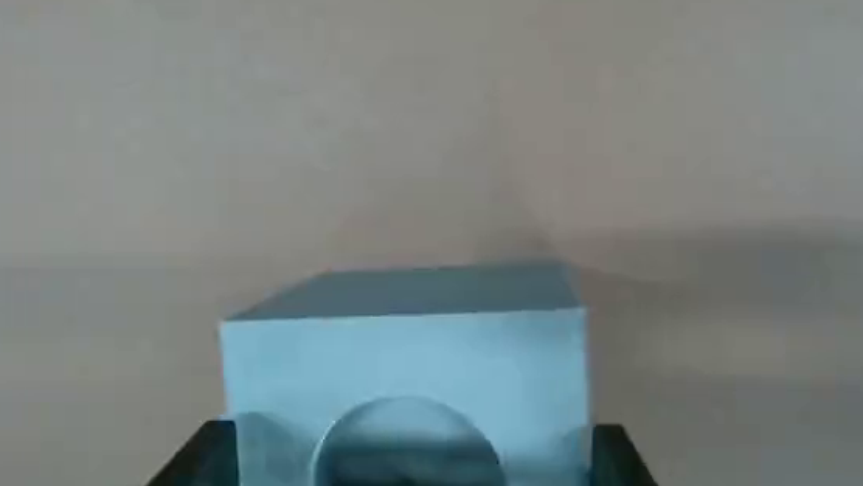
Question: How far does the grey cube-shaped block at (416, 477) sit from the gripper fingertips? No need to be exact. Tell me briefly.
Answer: 13 millimetres.

